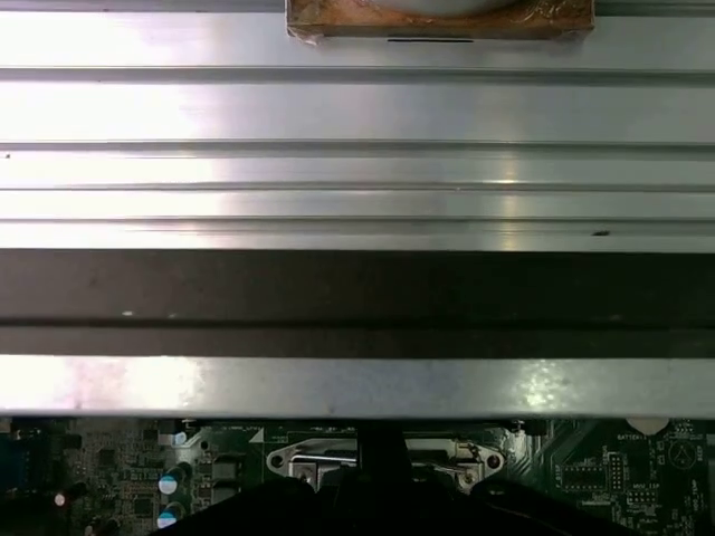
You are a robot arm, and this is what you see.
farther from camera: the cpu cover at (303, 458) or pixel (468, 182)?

pixel (468, 182)

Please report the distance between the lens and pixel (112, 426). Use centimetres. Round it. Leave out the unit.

19

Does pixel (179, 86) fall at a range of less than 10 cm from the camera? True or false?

false

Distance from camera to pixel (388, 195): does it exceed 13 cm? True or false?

true

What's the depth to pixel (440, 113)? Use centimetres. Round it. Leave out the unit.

24

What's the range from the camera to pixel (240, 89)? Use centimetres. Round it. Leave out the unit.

23

